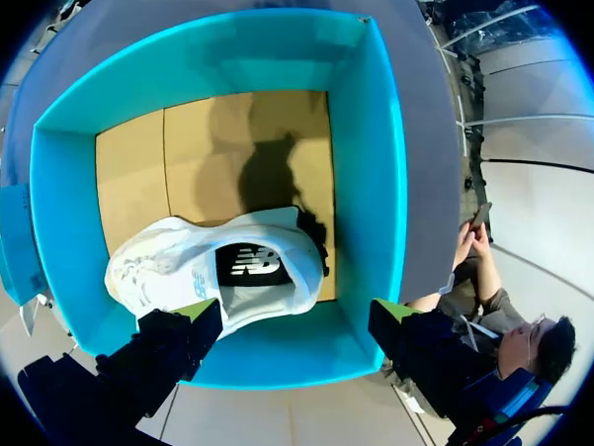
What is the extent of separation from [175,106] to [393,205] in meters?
0.27

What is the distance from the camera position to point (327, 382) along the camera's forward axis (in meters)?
0.15

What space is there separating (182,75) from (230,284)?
22.5 centimetres

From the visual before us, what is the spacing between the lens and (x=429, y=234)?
0.937ft

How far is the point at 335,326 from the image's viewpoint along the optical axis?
0.22 metres

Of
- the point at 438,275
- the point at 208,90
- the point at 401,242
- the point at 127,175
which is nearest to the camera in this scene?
the point at 401,242

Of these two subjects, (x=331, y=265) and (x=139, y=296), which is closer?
(x=139, y=296)

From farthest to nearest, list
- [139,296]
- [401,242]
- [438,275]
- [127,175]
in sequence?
[438,275], [127,175], [139,296], [401,242]

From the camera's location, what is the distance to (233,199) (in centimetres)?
23.8

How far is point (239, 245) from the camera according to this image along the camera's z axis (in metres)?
0.21

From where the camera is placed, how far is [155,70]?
11.7 centimetres

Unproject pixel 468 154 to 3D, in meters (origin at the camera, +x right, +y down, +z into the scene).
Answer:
(1.248, -0.495, 1.073)

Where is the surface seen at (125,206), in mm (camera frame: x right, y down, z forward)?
(-244, -24, 222)

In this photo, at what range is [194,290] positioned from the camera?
14.9 cm

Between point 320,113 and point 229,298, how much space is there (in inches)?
9.23

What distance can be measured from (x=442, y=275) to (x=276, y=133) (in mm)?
363

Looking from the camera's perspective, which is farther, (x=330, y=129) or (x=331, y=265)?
(x=331, y=265)

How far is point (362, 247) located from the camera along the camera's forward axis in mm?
180

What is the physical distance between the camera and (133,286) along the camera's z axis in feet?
0.53

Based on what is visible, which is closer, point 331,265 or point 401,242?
point 401,242

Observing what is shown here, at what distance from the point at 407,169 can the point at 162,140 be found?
0.33m

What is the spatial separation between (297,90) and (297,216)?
0.15 meters

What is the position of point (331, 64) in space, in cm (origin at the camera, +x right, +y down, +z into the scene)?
(3.4, -15.4, 15.9)
